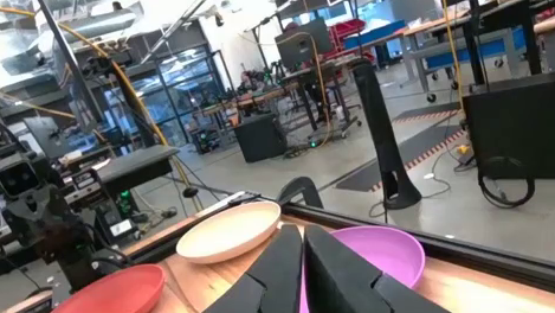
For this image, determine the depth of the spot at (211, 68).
5.77 metres.
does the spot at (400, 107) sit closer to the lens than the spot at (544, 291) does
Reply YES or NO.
NO.
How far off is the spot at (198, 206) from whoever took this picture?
1.57 metres.
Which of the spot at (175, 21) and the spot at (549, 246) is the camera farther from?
The spot at (175, 21).
